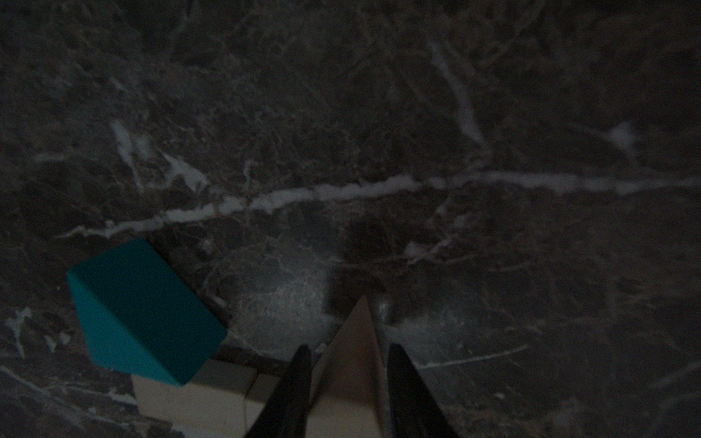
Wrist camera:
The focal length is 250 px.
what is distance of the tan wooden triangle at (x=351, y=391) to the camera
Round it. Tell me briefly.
Roughly 8 cm from the viewpoint.
